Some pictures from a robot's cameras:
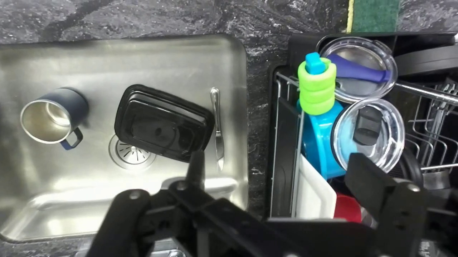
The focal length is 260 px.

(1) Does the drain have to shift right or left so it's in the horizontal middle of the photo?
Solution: Right.
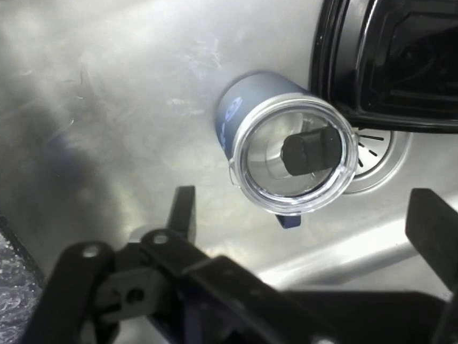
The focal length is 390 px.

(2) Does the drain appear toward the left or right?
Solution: Right.
